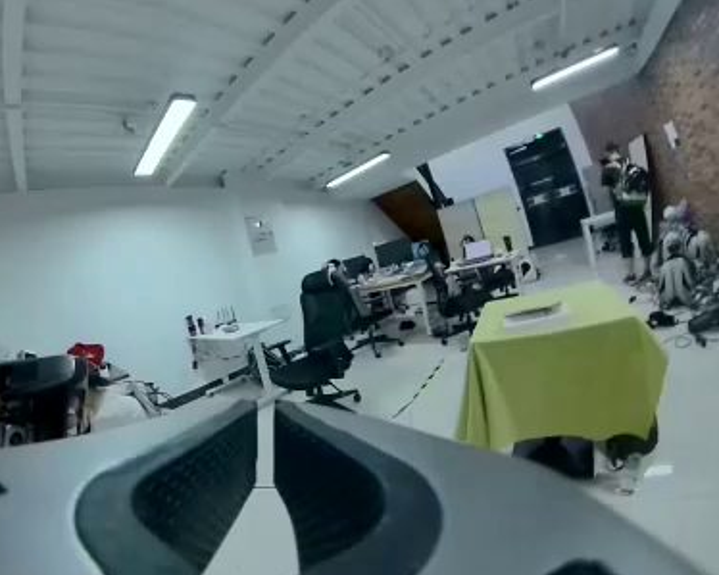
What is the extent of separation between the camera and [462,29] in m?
2.40

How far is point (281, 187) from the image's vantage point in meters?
4.79

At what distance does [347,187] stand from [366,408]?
4693 mm

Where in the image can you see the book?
(531, 316)

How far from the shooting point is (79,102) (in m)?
1.35

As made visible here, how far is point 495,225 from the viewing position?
6.93m

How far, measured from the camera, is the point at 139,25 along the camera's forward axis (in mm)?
1089

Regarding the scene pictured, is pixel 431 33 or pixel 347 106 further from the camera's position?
pixel 347 106

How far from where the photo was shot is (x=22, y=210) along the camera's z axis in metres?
1.65

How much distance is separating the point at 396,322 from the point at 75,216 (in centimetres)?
497.4

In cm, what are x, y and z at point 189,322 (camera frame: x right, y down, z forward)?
(-204.3, 46.3, 311.5)

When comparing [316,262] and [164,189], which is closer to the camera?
[164,189]

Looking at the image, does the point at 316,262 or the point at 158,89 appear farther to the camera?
the point at 316,262

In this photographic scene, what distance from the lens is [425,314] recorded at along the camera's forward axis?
398.3cm

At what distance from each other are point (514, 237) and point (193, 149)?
6794mm

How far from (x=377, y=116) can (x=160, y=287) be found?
378.9 centimetres

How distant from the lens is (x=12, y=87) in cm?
74.3

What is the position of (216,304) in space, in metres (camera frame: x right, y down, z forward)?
(-1.869, 0.255, 3.509)
